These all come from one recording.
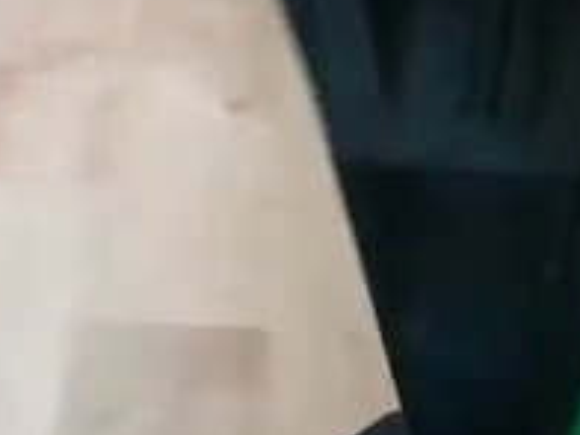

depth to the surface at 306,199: 30.1 centimeters
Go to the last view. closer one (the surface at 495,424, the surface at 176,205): the surface at 495,424
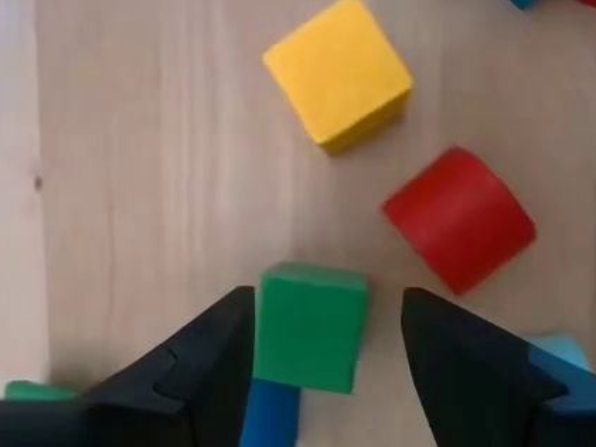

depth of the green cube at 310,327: 12.4 centimeters
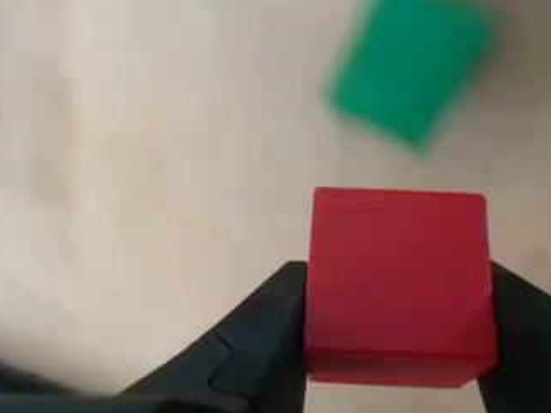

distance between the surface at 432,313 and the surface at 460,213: 1.9 centimeters
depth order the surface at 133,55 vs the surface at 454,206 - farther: the surface at 133,55
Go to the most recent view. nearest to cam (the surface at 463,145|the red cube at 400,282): the red cube at 400,282
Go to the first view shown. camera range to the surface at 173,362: 25.6 centimeters
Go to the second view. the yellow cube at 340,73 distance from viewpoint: 12.0 centimeters
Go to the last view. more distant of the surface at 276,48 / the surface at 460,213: the surface at 276,48
